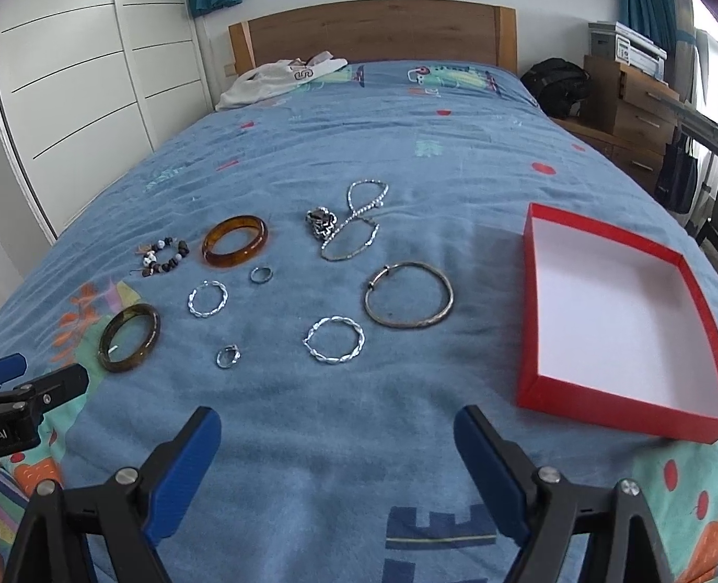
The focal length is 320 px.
Which would the camera see as farther away: the spot at pixel (x=505, y=445) or the spot at pixel (x=348, y=59)?

the spot at pixel (x=348, y=59)

Which would the camera see as farther away: the spot at pixel (x=265, y=246) or the spot at pixel (x=471, y=393)?

the spot at pixel (x=265, y=246)

Which would the camera see as farther away: the spot at pixel (x=541, y=464) or the spot at pixel (x=389, y=555)?

the spot at pixel (x=541, y=464)

If I'm looking through this camera, how far away is the spot at pixel (x=344, y=404) (millimeters)?

188 millimetres

How far is the spot at pixel (x=265, y=246) away from the spot at pixel (x=471, y=393) (millimeters)?

241 millimetres

If you measured straight from the spot at pixel (x=344, y=404) to the spot at pixel (x=541, y=464) with a ruler, what would you get (millimeters)?

129 millimetres

